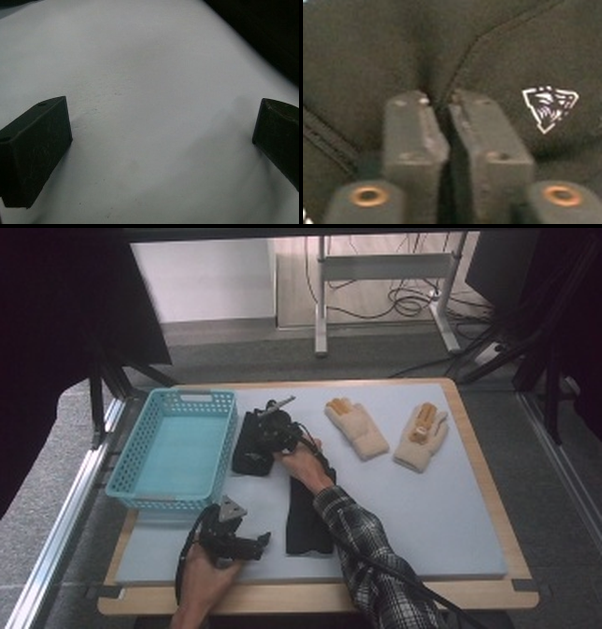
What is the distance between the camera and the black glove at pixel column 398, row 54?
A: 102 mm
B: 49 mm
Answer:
A
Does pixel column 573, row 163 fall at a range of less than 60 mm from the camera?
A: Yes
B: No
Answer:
B
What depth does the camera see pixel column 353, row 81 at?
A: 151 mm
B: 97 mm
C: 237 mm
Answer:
B
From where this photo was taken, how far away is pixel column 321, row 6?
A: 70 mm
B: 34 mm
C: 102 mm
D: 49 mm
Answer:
C
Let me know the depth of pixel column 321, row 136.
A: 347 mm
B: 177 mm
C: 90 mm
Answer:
C
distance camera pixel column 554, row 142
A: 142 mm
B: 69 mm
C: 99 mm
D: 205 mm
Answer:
C
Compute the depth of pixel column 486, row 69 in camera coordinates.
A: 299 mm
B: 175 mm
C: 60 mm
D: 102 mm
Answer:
D
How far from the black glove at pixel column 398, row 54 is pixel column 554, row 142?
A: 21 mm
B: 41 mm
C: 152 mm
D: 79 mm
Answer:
B
